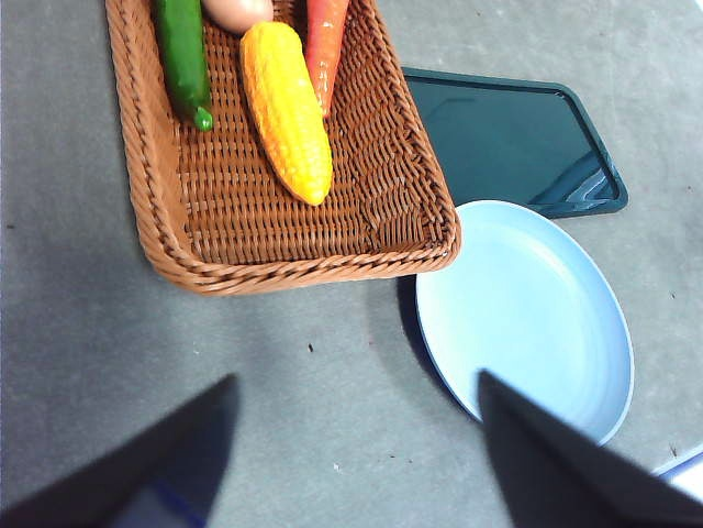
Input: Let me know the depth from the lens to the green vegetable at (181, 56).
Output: Estimated at 33.0 cm.
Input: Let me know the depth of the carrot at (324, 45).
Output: Estimated at 37.5 cm.
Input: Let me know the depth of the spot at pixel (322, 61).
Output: Estimated at 37.4 cm.
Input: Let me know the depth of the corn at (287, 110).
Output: Estimated at 32.4 cm.
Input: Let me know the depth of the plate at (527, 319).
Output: Estimated at 40.7 cm.
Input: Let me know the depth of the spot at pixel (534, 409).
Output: Estimated at 9.8 cm.
